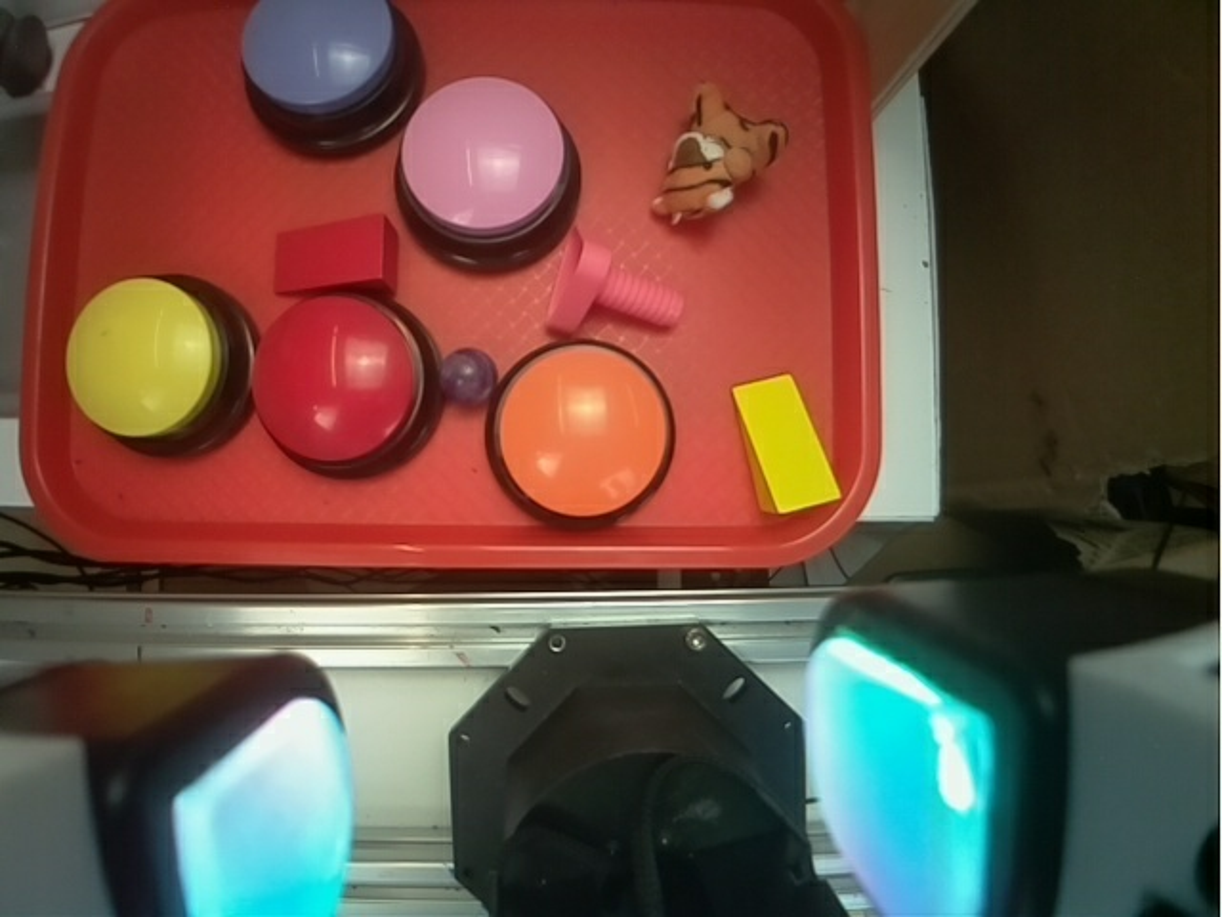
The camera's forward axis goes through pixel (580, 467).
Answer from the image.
[request] Express the location of the orange button relative to the camera as a 3D vector in centimetres, with the axes being x right, y down, z forward.
[reply] 0.0, -1.6, 28.0
[request] With axes x right, y down, z forward, give the vector in centimetres that goes from the camera to the small orange plush tiger.
[reply] 5.9, -13.8, 27.6
